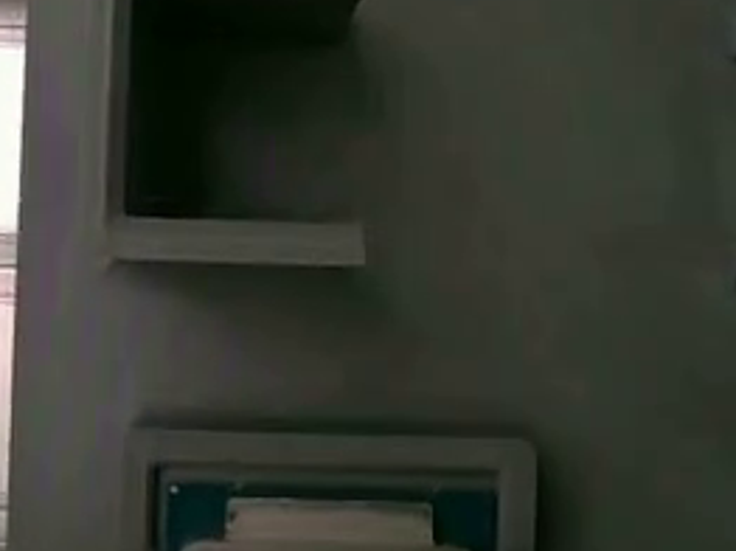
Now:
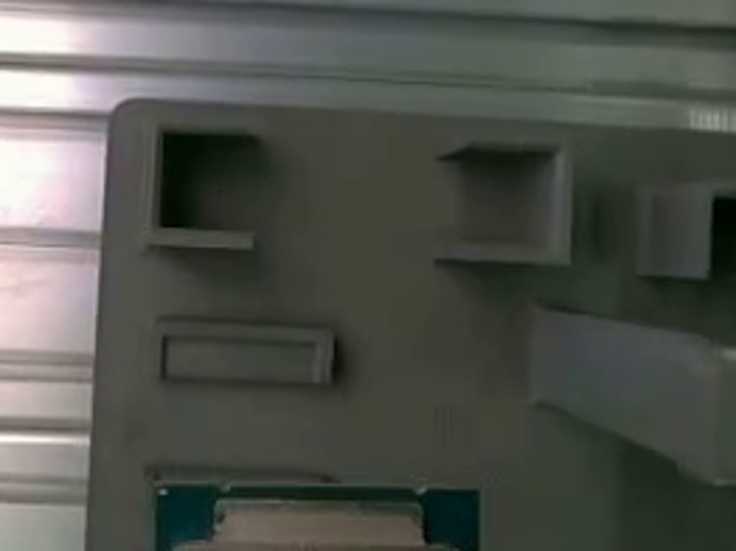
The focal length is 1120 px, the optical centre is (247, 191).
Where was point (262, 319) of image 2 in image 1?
[373, 415]
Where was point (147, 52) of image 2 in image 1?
out of view
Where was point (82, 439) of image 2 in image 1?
out of view
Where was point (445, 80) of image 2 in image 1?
out of view
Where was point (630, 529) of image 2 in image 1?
out of view
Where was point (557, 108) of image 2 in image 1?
out of view
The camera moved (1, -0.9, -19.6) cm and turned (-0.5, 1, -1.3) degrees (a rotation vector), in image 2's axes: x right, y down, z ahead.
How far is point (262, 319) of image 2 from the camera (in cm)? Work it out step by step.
Same point in image 1: (373, 415)
Lens distortion: small
Corrected for the turn = (373, 415) rotated by (0.5, -1, 1.3) degrees = (348, 407)
Disparity in y = 407 - 319 = 88 px
Pixels from centre = 407 - 191 = 216 px
Depth = (focal length * move down - pixels from centre * move ahead) / disparity = (1120 * (-0.9) - 216 * (-19.6)) / 88 = (-1008 - (-4233.6)) / 88 = 3225.6 / 88 = 36.7 cm
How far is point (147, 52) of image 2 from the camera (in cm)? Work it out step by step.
Same point in image 1: out of view, so can't triangulate
Depth by eye ~ 37.2 cm
